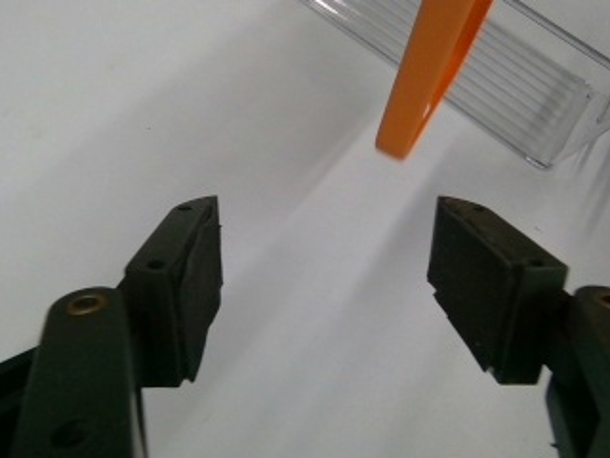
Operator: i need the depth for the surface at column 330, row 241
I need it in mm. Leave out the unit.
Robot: 212
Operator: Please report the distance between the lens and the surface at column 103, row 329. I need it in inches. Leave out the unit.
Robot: 2.5
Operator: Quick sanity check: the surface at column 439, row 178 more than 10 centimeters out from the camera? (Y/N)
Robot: Y
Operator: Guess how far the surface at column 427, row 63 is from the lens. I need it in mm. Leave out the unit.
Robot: 112
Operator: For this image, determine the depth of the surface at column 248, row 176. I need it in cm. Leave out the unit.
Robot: 21.8
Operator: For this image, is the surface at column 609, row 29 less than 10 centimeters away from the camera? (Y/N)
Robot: N
